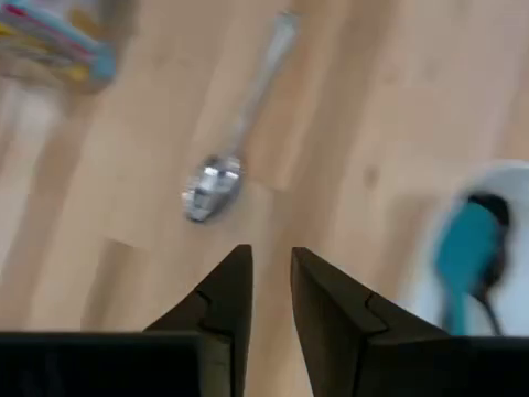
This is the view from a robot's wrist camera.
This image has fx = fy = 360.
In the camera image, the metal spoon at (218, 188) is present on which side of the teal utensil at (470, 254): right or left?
left
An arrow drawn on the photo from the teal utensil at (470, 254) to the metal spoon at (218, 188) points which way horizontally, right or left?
left
